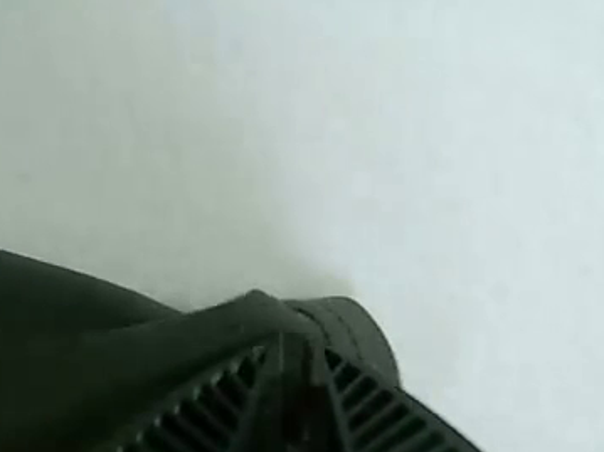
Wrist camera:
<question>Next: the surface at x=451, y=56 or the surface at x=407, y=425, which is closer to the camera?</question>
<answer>The surface at x=407, y=425.</answer>
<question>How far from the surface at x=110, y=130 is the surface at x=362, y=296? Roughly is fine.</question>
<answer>Roughly 2 inches.</answer>
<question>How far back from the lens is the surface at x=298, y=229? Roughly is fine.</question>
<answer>Roughly 6 inches.</answer>
